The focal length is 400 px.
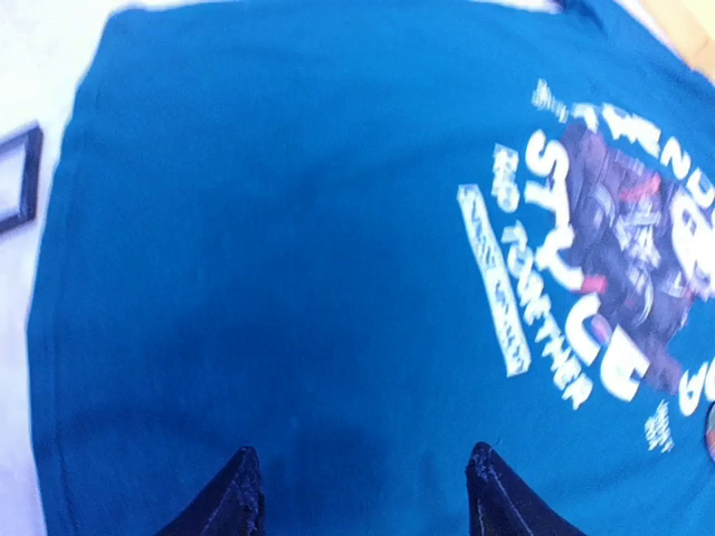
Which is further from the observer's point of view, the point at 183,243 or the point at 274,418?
the point at 183,243

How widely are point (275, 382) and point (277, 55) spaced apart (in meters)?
0.195

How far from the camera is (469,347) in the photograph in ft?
0.560

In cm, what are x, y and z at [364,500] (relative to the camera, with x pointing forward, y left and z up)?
(14.2, -0.3, -9.4)

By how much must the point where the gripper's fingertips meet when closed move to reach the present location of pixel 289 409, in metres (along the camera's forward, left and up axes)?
(0.058, 0.029, -0.006)

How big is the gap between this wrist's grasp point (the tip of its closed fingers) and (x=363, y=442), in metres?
0.060

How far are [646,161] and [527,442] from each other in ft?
0.743

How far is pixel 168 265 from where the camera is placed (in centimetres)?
16.7

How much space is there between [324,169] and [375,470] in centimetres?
14.3

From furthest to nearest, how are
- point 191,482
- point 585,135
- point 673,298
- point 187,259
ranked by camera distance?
point 585,135 > point 673,298 > point 187,259 > point 191,482

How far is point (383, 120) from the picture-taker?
0.211 m

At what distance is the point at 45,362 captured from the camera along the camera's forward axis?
14.2cm

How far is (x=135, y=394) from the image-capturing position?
5.71 inches

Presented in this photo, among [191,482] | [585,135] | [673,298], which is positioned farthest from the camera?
[585,135]

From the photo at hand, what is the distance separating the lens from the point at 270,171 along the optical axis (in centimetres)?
19.1

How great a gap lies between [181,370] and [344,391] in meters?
0.070

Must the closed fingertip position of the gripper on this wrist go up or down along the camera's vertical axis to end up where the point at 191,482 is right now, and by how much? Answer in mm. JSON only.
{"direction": "down", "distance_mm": 37}

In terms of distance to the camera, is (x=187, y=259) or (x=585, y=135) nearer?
(x=187, y=259)

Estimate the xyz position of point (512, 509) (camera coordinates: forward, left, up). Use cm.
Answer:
(6.2, -3.0, -4.6)

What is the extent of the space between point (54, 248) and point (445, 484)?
8.63 inches

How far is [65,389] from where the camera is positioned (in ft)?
0.459

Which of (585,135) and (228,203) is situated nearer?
(228,203)

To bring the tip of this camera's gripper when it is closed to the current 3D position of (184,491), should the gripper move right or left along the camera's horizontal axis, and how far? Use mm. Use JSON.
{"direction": "left", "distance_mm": 72}

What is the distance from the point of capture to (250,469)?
3.35 inches

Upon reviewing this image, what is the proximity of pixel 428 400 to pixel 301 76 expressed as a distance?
19.2cm

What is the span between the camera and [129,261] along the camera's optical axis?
6.50 inches

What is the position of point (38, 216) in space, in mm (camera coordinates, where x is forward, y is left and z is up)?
(167, 176, 29)
